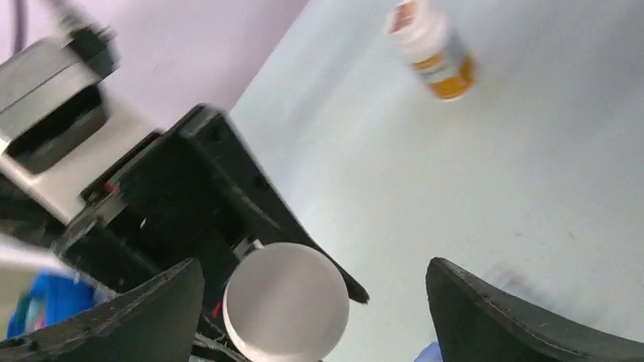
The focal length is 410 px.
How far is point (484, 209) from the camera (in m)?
0.36
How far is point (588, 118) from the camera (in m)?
0.33
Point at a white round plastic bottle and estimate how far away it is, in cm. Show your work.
Position in the image: (421, 31)
Edges: (411, 63), (455, 31)
Span in pixels = sqrt((455 - 411)^2 + (63 - 31)^2) = 54 px
True span ≈ 4.6 cm
Depth = focal length * true span / span in pixels = 410 * 4.6 / 54 = 34.9 cm
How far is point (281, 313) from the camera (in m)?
0.15
